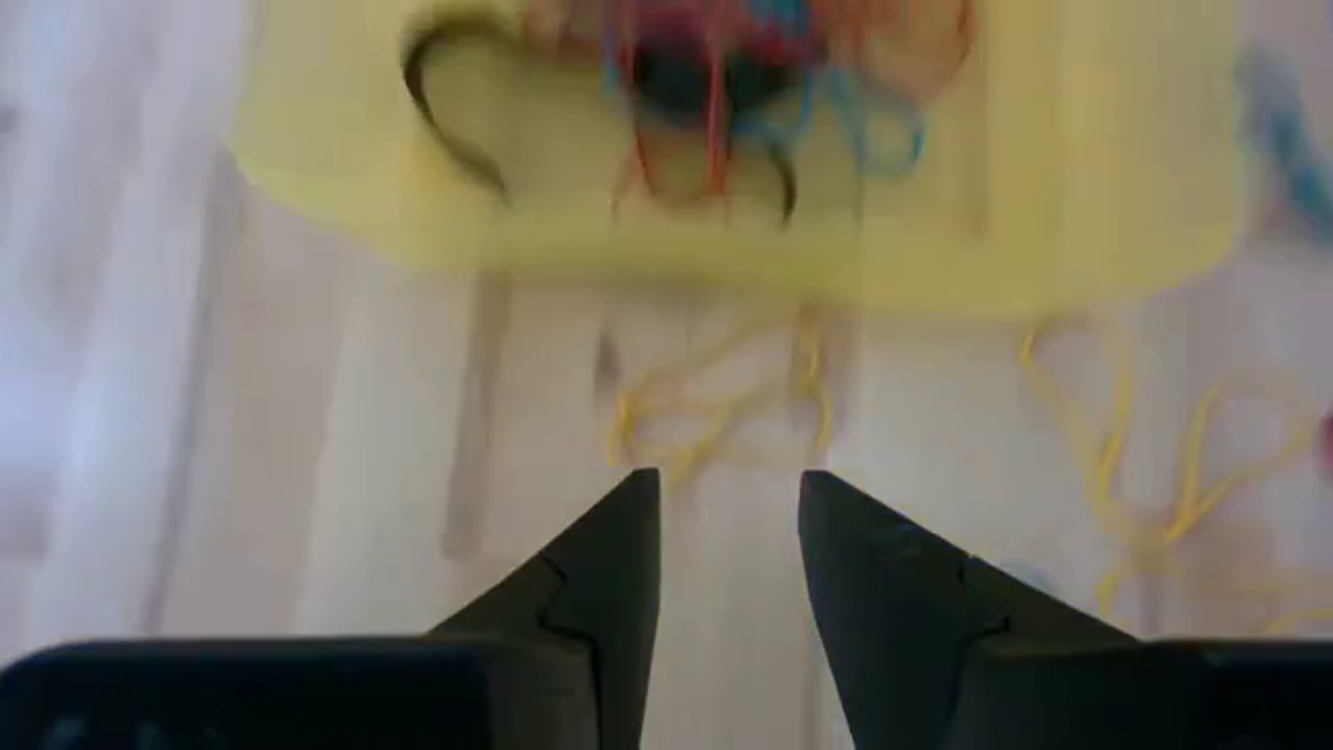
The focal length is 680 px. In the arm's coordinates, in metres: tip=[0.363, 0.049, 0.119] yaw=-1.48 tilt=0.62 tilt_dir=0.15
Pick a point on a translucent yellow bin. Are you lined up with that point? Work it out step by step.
Translucent yellow bin: at (1063, 207)
Where the gripper would land if it went straight down: (718, 533)
Error right in the image ~ 0.120 m
Error up in the image ~ 0.110 m
Image right, in the arm's axes = (cos(yaw), sin(yaw)) = (cos(-1.48), sin(-1.48)) = (0.091, -0.996)
Image up, in the arm's axes = (-sin(yaw), cos(yaw)) = (0.996, 0.091)
Move = error right * image right + error up * image up = 0.120 * (0.091, -0.996) + 0.110 * (0.996, 0.091) = (0.120, -0.110) m
Goal = tip + move = (0.363, 0.049) + (0.120, -0.110) = (0.483, -0.061) m
Distance to move = sqrt(0.120**2 + (-0.110)**2) = 0.163 m
Lined up (within 0.02 m)? 0.163 >= 0.02, so no
